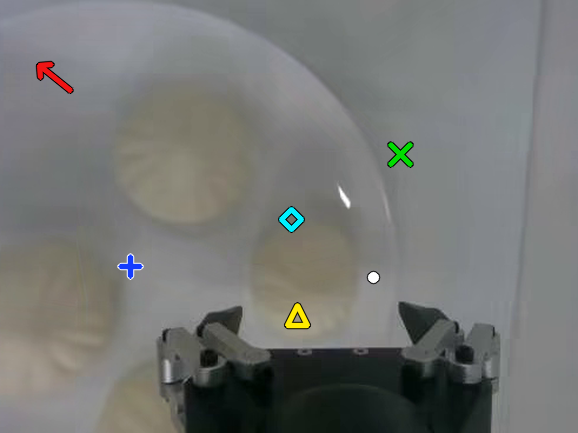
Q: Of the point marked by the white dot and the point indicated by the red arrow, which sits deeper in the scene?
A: The point marked by the white dot.
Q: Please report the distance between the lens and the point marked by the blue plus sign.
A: 241 mm.
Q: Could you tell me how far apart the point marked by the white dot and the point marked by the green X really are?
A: 103 mm.
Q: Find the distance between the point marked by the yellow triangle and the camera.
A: 281 mm.
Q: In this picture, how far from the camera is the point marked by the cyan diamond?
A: 277 mm.
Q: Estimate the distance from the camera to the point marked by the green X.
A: 317 mm.
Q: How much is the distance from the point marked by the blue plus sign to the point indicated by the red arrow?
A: 122 mm.
